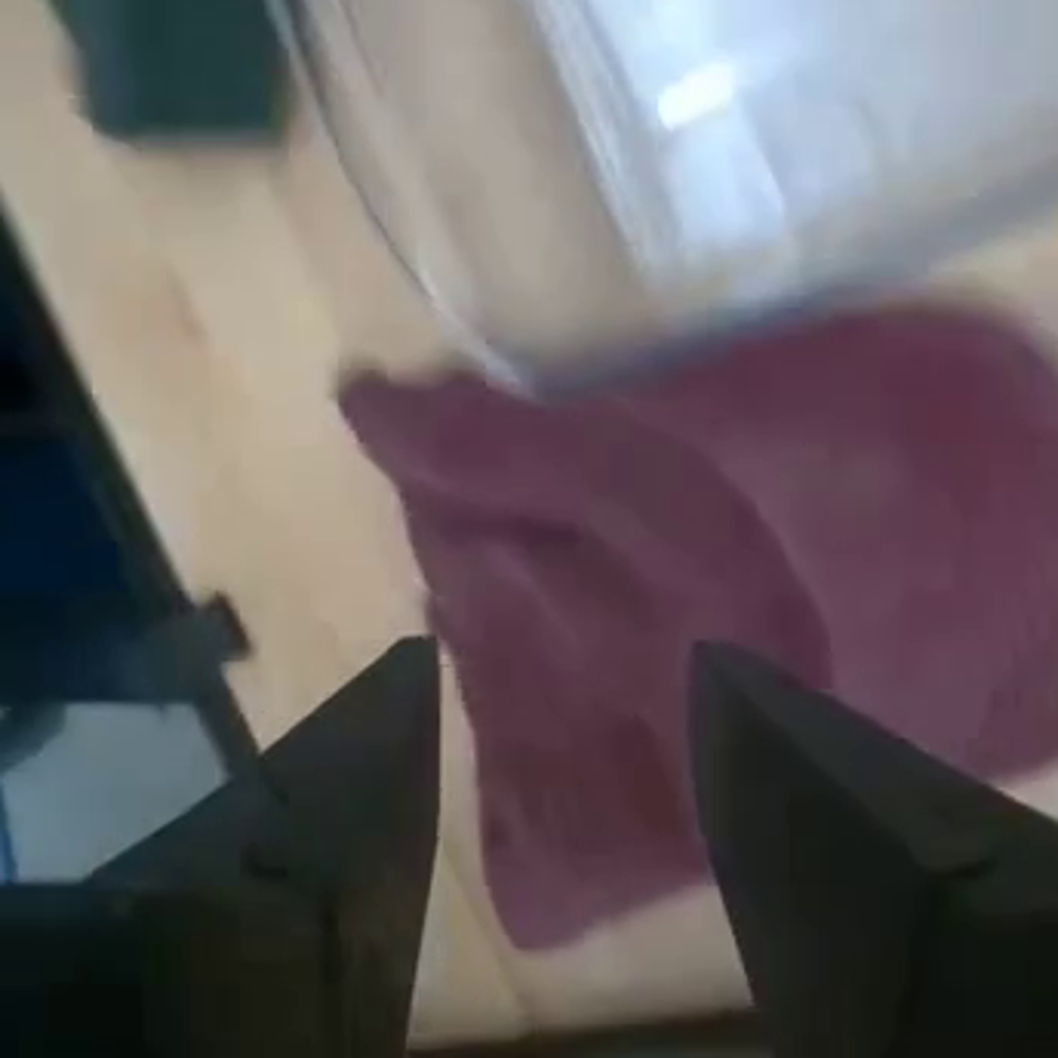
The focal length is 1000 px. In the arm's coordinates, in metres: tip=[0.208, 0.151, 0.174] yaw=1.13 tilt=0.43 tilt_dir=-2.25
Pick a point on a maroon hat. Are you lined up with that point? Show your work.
Maroon hat: at (844, 502)
Where the gripper would land: (778, 431)
Error right in the image ≈ 0.018 m
Error up in the image ≈ -0.015 m
Image right, in the arm's axes = (cos(yaw), sin(yaw)) = (cos(1.13), sin(1.13)) = (0.427, 0.904)
Image up, in the arm's axes = (-sin(yaw), cos(yaw)) = (-0.904, 0.427)
Move = error right · image right + error up · image up = 0.018 · (0.427, 0.904) + (-0.015) · (-0.904, 0.427) = (0.021, 0.010) m
Target = tip + move = (0.208, 0.151) + (0.021, 0.010) = (0.229, 0.161) m
Distance to move = √(0.021² + 0.010²) = 0.023 m
Lined up (within 0.02 m)? 0.023 ≥ 0.02, so no
